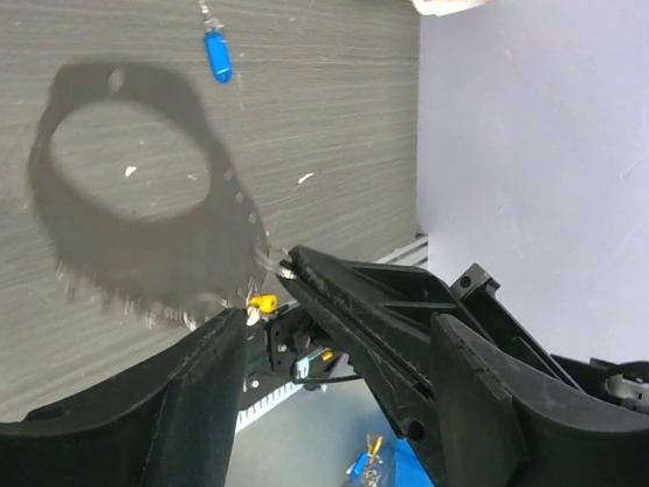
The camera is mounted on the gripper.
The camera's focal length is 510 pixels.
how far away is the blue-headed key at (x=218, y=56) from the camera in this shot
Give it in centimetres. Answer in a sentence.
I'd say 49.7 cm.
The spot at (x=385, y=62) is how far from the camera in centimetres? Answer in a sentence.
The depth is 72.5 cm.
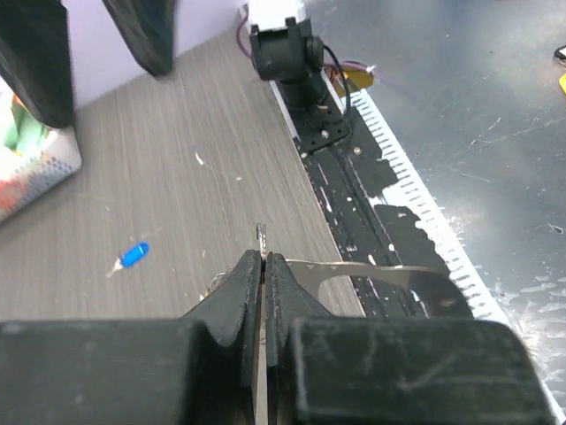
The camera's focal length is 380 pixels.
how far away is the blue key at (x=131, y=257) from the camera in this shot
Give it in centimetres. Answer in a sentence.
I'd say 57.1 cm.
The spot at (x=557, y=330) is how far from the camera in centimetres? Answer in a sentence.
The depth is 37.5 cm.
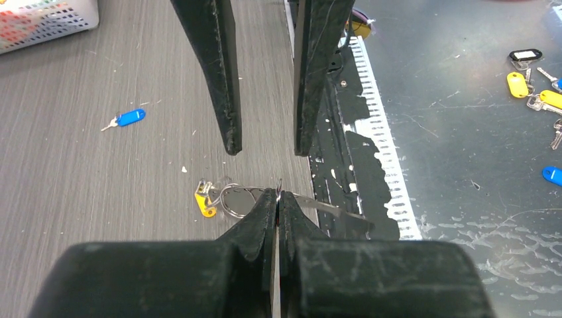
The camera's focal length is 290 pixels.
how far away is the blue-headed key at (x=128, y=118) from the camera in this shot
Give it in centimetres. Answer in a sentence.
I'd say 48.2 cm.
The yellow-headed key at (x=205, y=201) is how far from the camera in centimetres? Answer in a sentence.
The depth is 41.7 cm.
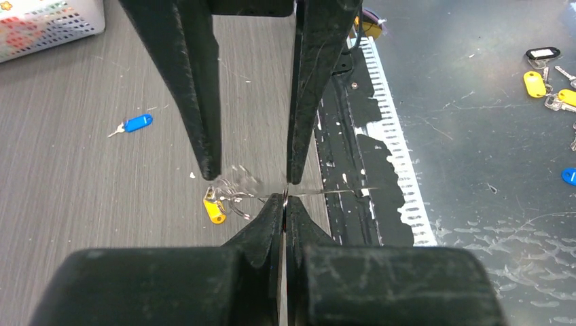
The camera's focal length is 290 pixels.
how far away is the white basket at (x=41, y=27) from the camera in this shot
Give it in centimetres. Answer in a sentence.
I'd say 52.0 cm.
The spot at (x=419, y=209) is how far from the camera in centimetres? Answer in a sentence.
The depth is 38.8 cm.
